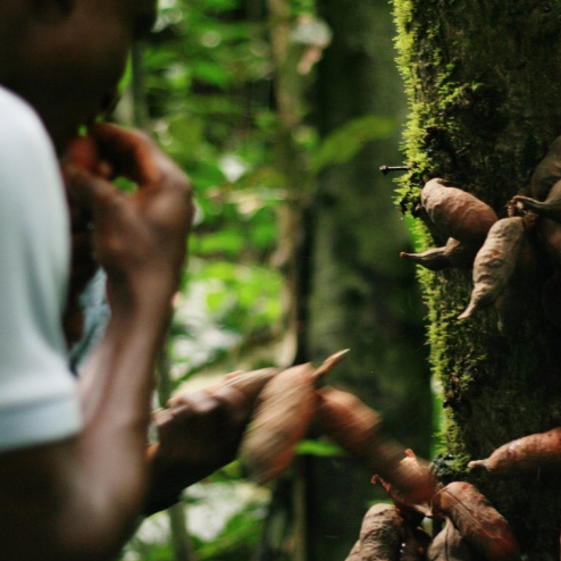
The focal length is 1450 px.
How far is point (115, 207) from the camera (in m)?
1.01
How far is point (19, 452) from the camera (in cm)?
87.9
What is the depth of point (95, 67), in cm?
99.5
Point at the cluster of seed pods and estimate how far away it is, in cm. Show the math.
Location: (331, 417)
Endpoints: (176, 399), (433, 478)
Size in the image = √((433 - 176)² + (478 - 399)²) = 269 px
Actual size ≈ 21.7 cm
Distance from the camera = focal length × actual size / size in the image = 1450 × 21.7 / 269 = 117.0 cm
